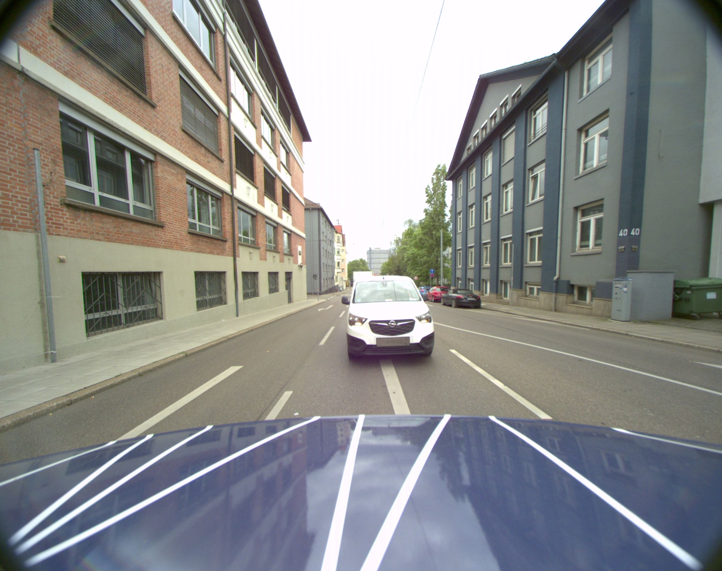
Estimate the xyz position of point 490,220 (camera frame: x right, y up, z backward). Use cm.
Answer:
(1039, 545, -2058)

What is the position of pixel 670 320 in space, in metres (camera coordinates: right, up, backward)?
(11.43, -1.18, -9.41)

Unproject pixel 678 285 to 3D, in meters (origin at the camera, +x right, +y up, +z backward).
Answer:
(11.41, 0.10, -9.15)

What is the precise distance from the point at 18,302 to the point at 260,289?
11.3m

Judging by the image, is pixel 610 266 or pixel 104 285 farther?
pixel 610 266

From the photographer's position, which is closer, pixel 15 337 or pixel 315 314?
pixel 15 337

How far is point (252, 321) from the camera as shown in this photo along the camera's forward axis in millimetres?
12256

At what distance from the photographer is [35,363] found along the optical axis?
499cm

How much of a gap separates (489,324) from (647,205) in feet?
24.5

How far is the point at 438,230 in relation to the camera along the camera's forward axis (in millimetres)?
40127

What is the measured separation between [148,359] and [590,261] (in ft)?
55.2

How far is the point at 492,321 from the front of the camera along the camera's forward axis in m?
11.4

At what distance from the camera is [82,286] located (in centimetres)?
608

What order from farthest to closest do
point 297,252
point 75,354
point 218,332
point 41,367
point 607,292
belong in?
point 297,252 > point 607,292 > point 218,332 > point 75,354 > point 41,367

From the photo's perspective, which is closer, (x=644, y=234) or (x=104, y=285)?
(x=104, y=285)

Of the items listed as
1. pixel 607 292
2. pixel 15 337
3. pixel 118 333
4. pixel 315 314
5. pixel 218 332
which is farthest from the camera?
pixel 315 314

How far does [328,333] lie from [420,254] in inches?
1448

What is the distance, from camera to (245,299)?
14.3 m

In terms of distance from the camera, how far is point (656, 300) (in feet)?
30.7

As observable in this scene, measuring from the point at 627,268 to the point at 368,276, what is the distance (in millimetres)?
25904

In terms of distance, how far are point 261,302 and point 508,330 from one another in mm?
13564

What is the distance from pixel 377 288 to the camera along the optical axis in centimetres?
617

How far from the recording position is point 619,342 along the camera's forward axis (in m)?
7.44
